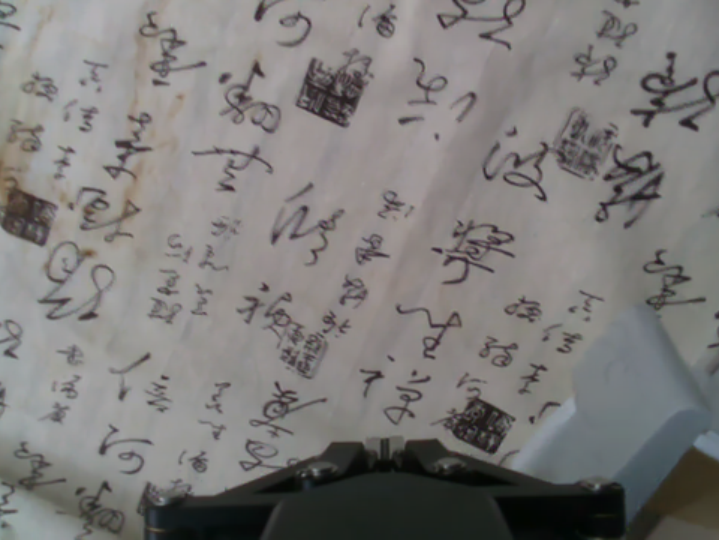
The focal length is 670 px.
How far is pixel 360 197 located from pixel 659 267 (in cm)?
16.9

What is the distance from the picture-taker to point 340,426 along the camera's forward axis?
428mm

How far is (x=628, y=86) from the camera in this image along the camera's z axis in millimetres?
336

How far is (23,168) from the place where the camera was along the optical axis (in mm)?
405

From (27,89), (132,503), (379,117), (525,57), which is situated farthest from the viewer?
(132,503)

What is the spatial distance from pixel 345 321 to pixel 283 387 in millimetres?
61

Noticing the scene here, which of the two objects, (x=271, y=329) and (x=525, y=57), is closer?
(x=525, y=57)

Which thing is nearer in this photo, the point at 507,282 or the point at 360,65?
the point at 360,65

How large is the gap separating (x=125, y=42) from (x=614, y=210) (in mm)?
278

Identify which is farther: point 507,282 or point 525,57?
point 507,282

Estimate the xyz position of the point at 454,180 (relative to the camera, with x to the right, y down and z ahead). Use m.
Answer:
(0.052, -0.049, 0.367)

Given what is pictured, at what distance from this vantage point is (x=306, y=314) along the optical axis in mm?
407

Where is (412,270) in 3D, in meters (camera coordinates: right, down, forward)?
(0.031, 0.000, 0.388)

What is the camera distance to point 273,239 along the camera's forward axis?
0.40 m

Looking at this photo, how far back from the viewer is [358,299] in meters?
0.40

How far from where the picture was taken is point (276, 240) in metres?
0.40

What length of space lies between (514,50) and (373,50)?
0.237 feet

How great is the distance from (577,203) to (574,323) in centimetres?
7.0

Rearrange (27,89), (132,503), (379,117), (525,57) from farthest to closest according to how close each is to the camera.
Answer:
(132,503), (27,89), (379,117), (525,57)

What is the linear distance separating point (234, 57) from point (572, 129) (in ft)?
0.60

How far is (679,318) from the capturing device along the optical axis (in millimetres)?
370

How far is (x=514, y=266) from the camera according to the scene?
1.237 ft

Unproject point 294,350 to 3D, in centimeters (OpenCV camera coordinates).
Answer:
(-4.0, 4.9, 41.6)
